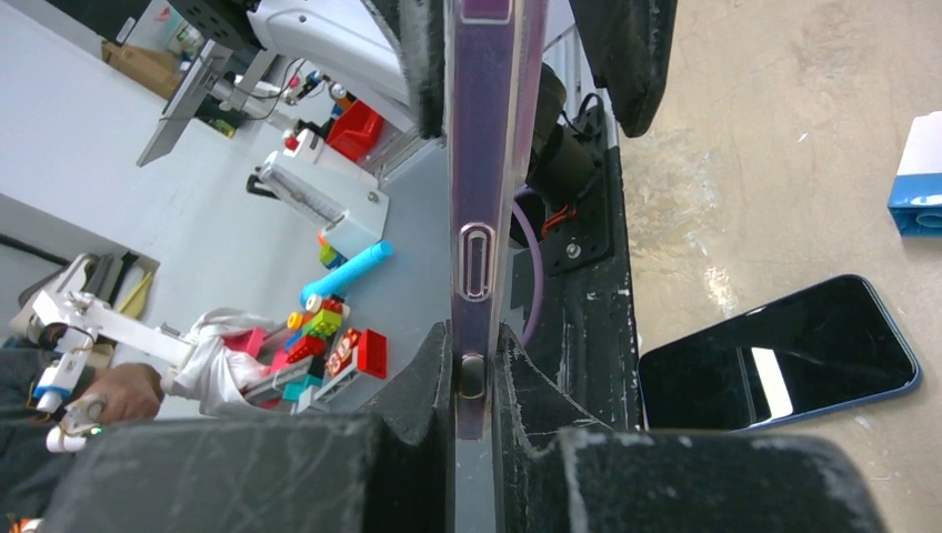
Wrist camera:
<question>tcp to the phone along the approach axis, how far
Answer in mm.</question>
<answer>About 67 mm.</answer>
<question>What lateral correction lines the TCP up with the phone (mm)?</question>
<answer>Right by 186 mm.</answer>
